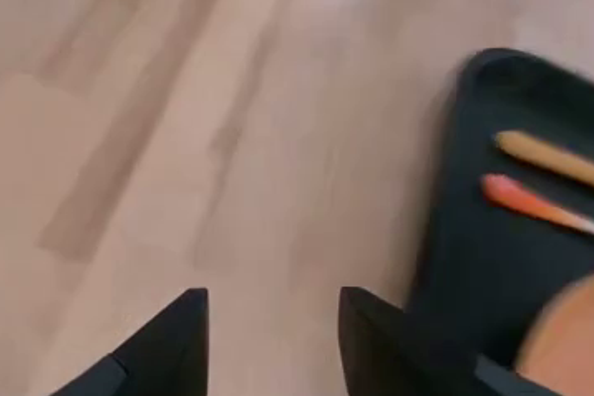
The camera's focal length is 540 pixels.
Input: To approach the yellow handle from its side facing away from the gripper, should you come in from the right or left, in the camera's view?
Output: Right
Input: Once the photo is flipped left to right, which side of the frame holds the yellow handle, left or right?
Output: Left
